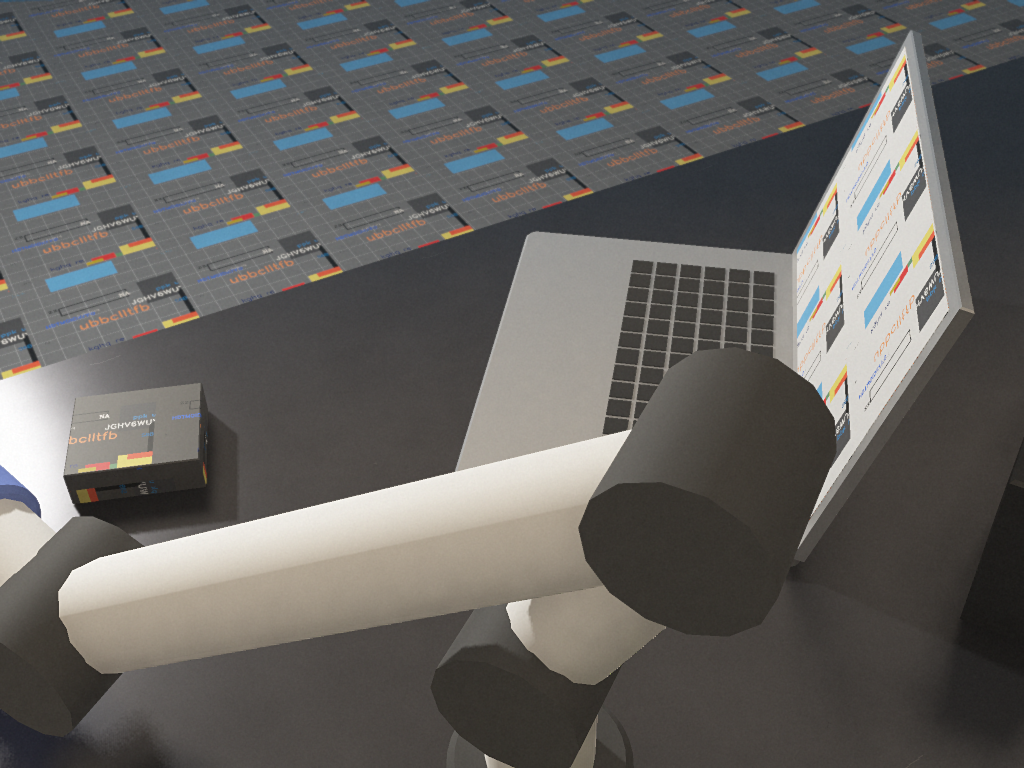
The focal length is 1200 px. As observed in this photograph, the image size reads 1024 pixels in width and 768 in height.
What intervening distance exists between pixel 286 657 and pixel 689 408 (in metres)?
0.358

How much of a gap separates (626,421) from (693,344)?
99 millimetres

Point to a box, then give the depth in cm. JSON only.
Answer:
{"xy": [137, 443], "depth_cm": 77.6}

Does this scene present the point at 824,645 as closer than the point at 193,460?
Yes

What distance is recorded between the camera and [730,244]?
99.2cm

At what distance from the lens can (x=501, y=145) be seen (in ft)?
8.260

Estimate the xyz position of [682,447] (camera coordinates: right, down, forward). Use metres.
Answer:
(0.056, 0.021, 0.394)

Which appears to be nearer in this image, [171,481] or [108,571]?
[108,571]

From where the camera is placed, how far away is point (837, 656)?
0.675 m

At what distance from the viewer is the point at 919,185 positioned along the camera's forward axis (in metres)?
0.702

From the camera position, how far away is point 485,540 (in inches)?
17.28

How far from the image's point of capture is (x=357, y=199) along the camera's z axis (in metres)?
2.359

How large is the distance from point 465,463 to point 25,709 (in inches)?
12.32

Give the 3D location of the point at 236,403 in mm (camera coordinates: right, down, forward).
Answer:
(-195, 14, 845)

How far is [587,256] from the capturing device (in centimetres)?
95.9

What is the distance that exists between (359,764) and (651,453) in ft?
1.031

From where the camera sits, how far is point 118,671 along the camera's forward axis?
0.549 m

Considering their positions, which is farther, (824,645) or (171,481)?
(171,481)
